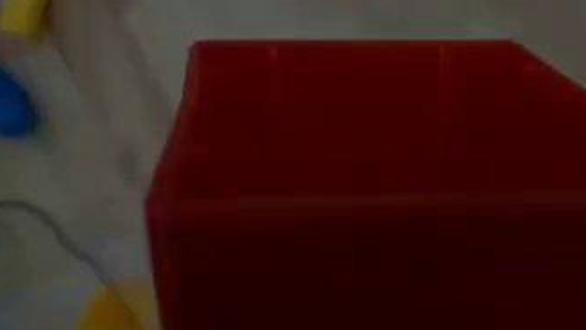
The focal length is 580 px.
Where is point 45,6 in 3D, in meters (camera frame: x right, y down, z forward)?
(-0.163, -0.104, 0.387)

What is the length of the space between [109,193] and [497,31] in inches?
9.91

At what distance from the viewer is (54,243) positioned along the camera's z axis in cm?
38.4

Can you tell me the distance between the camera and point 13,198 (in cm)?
39.4

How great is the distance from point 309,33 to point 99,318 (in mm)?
202

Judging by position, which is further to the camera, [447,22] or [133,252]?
[133,252]

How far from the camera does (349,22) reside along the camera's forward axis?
344 millimetres

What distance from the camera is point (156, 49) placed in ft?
1.22

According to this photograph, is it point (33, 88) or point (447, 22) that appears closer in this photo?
point (447, 22)

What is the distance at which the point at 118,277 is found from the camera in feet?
1.22

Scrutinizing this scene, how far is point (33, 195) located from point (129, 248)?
0.266 feet

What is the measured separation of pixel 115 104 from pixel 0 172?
0.10m

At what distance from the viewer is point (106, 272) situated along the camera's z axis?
0.37 meters

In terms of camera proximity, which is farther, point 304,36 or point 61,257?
point 61,257

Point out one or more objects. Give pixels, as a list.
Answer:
- red block (427, 257)

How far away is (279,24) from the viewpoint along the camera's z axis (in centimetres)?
35.4

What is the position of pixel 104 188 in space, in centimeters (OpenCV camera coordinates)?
(-12.3, 1.5, 37.7)

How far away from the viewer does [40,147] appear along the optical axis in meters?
0.39
